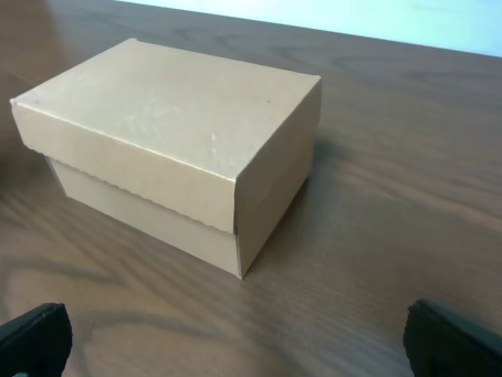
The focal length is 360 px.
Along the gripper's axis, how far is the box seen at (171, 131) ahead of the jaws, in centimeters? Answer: Roughly 14.9cm.
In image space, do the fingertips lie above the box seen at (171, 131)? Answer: No.
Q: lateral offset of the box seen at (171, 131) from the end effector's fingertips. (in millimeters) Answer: Roughly 39mm left.
